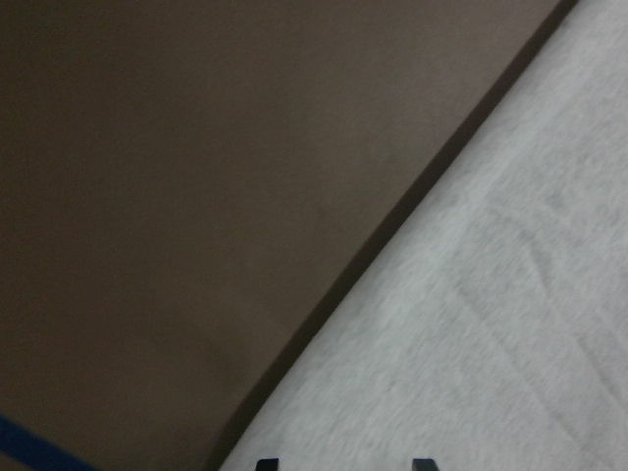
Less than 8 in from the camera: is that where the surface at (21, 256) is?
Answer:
yes
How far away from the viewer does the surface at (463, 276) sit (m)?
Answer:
Maybe 0.227 m.
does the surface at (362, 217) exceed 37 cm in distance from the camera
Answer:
no
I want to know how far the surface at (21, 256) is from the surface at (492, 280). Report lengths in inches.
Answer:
Estimated: 8.1 in.
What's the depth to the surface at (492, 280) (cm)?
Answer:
Around 23.7 cm.
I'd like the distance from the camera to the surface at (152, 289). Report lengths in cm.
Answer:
Close to 16.1 cm.
